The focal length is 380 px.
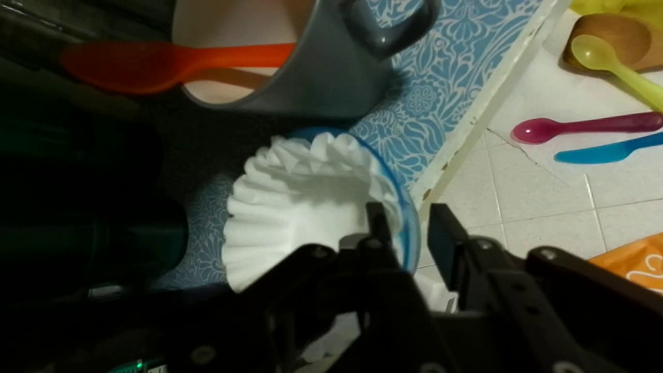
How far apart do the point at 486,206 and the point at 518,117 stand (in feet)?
0.43

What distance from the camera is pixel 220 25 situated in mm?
209

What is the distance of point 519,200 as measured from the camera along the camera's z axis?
51.2 centimetres

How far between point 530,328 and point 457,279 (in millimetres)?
52

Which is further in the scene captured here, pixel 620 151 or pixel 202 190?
pixel 620 151

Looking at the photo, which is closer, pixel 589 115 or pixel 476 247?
pixel 476 247

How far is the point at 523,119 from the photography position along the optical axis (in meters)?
0.52

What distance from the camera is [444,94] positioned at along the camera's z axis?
0.701 ft

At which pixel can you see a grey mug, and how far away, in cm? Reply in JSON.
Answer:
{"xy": [337, 72], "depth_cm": 18.4}

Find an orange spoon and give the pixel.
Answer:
(130, 67)

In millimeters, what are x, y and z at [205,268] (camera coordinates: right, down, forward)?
(-105, 66, 311)

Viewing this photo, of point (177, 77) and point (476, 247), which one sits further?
point (177, 77)

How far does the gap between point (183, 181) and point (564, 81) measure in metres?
0.48

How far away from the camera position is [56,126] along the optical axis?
0.29 m

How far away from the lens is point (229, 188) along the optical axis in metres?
0.30

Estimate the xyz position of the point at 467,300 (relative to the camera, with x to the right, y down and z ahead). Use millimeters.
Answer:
(43, 36, 121)

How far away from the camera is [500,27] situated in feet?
0.66

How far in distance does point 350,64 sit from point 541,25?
0.10 metres

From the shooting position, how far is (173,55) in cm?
19.0
